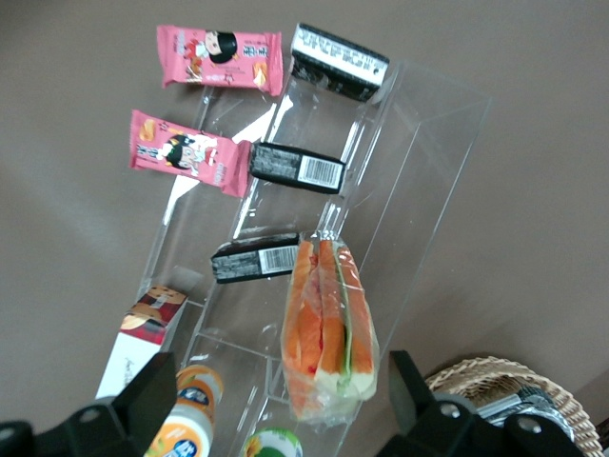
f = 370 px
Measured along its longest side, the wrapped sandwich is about 0.13 m.
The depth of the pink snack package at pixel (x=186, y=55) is 0.34 m.
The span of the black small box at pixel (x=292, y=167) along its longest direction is 0.07 m.
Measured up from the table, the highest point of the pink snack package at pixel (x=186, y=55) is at 0.07 m.
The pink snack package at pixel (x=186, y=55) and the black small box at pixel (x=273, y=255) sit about 0.21 m from each other.
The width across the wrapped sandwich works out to 0.05 m.
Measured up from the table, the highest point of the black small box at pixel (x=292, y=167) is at 0.15 m.
